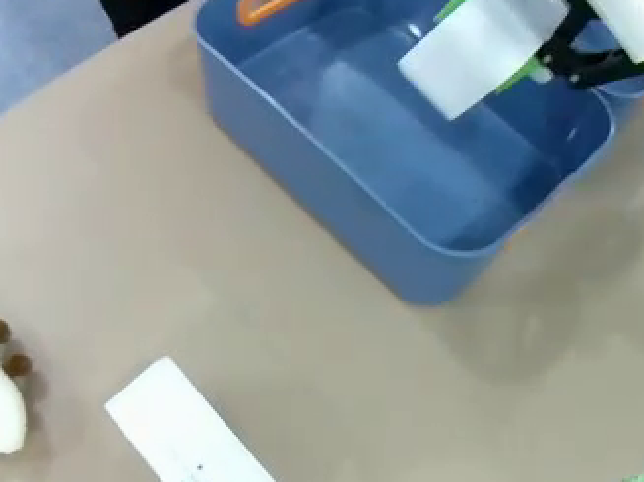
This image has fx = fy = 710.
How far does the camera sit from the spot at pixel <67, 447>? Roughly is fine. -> Around 434 mm.
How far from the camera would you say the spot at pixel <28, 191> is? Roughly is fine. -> Around 520 mm.
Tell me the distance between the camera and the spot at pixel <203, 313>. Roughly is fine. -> Around 486 mm.
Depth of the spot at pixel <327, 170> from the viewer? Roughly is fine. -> Around 456 mm.
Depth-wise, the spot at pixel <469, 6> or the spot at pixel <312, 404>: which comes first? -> The spot at pixel <469, 6>.
